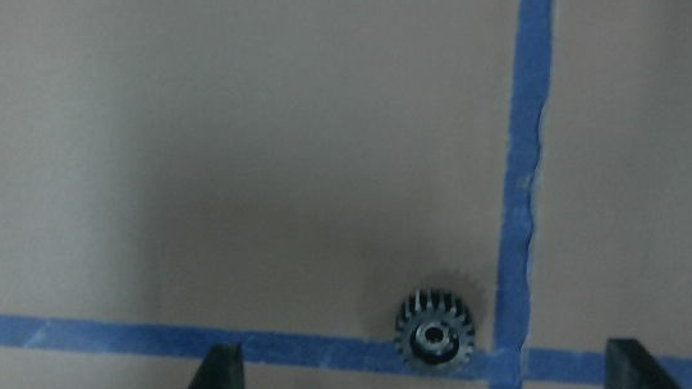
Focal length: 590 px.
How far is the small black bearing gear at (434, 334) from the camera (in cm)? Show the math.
Actual size: about 2.5 cm
Edge pixels: (434, 289), (434, 374)
Size in the image = 374 - 289 = 85 px
Depth = focal length * actual size / size in the image = 590 * 2.5 / 85 = 17.4 cm
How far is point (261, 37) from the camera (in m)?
0.163
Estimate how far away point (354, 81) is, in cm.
16.2
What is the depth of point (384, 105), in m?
0.163
